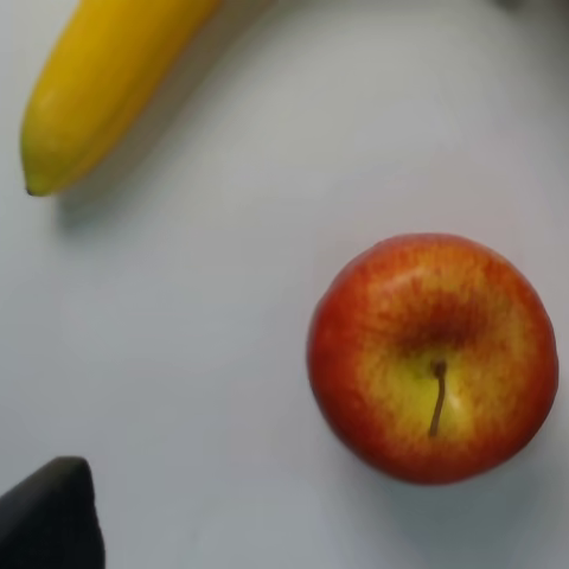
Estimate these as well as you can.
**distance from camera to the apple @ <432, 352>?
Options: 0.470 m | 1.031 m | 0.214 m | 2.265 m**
0.214 m

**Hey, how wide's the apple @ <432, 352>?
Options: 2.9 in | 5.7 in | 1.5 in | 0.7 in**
2.9 in

